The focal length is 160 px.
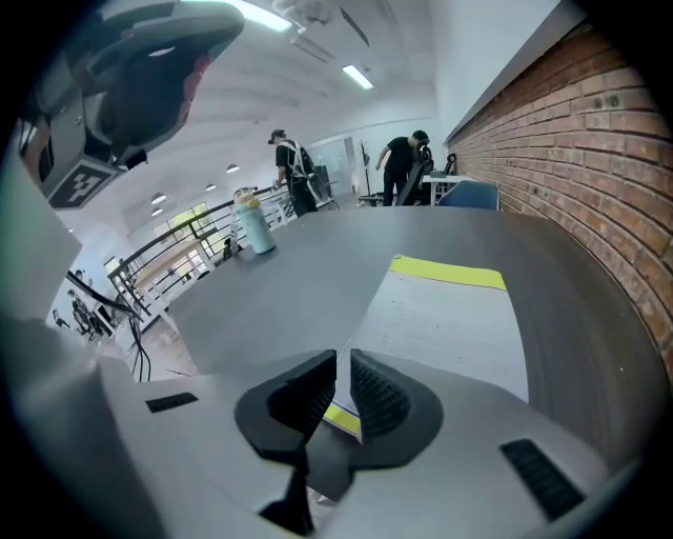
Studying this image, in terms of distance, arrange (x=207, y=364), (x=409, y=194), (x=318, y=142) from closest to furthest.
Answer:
(x=207, y=364)
(x=409, y=194)
(x=318, y=142)

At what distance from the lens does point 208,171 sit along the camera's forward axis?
4.349 meters

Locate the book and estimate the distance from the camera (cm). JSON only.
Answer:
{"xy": [447, 315], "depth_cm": 17.0}

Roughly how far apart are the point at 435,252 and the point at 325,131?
595.8 centimetres

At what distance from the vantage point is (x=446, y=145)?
2945mm

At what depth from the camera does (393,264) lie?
0.931ft

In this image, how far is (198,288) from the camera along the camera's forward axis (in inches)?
15.87

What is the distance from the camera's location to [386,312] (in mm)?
198

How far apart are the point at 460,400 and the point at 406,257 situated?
0.801 feet

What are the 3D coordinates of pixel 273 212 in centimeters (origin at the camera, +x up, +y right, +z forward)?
(141.5, -154.2, 348.1)

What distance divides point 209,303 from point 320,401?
38.4 cm

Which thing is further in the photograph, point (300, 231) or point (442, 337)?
point (300, 231)

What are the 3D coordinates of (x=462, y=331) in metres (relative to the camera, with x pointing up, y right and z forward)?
(-0.066, 0.137, 0.148)

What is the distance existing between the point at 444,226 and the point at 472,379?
0.413 meters

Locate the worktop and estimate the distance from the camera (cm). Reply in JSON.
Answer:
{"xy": [283, 279], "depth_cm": 33.2}

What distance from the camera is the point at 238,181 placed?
5106 mm

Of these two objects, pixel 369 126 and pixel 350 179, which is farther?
pixel 350 179

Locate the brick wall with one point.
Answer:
[589, 138]

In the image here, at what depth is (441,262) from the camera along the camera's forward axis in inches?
10.32

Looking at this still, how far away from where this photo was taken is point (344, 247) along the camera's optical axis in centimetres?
39.8
